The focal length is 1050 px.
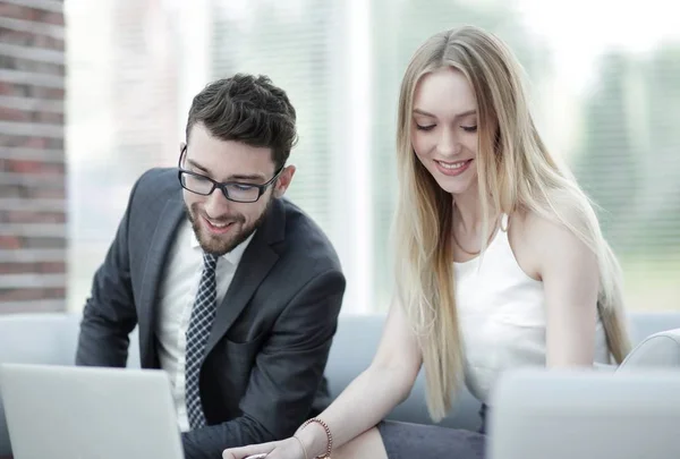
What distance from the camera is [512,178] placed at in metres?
2.15

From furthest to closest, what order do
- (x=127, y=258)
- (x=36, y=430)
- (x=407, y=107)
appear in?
(x=127, y=258)
(x=407, y=107)
(x=36, y=430)

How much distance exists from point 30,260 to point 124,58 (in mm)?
1446

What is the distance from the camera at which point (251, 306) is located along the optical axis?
2.46 m

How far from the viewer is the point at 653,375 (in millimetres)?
1321

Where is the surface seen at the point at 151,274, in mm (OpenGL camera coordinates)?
(-459, -110, -2555)

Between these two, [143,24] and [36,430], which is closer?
[36,430]

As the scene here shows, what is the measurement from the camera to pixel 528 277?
2.22 metres

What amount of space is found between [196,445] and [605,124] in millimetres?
2995

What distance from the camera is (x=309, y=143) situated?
500 centimetres

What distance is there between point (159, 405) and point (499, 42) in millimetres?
1063

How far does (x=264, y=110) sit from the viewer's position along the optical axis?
7.80 ft

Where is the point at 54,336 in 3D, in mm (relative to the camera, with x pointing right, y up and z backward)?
(-782, -292, -2885)

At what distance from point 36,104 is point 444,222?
2257 mm

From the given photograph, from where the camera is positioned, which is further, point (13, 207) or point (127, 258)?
point (13, 207)

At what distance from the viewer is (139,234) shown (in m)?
2.65

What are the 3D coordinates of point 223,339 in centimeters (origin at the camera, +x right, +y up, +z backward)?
(-27, -26, -246)

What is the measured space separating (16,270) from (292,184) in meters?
1.47

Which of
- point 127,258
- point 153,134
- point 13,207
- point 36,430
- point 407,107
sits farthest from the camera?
point 153,134

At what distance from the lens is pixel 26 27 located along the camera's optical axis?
4105 millimetres

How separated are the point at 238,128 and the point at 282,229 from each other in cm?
30

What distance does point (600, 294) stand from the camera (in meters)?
2.25

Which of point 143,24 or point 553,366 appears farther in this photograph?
point 143,24
